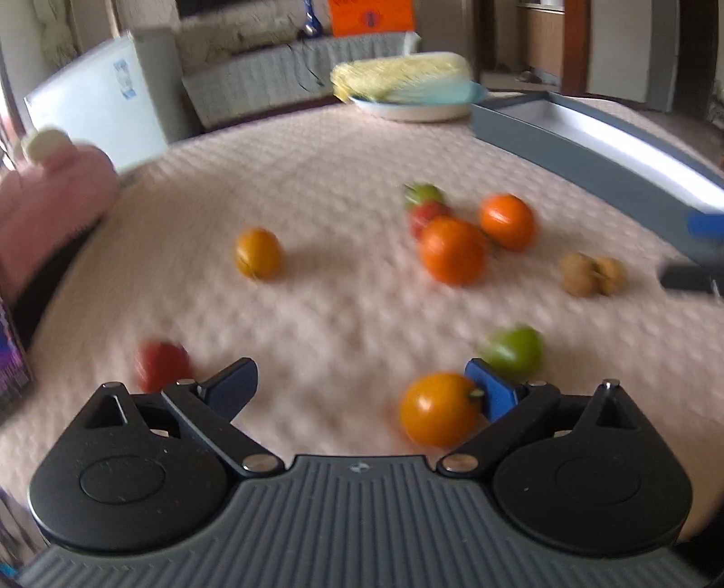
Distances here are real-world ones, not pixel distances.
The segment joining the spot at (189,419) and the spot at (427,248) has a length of 16 centimeters.
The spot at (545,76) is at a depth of 238 centimeters.
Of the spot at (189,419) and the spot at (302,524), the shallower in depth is the spot at (302,524).
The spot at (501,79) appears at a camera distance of 240 centimeters.
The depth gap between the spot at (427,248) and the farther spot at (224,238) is 8 centimeters.
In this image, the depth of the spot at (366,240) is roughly 25 centimeters.
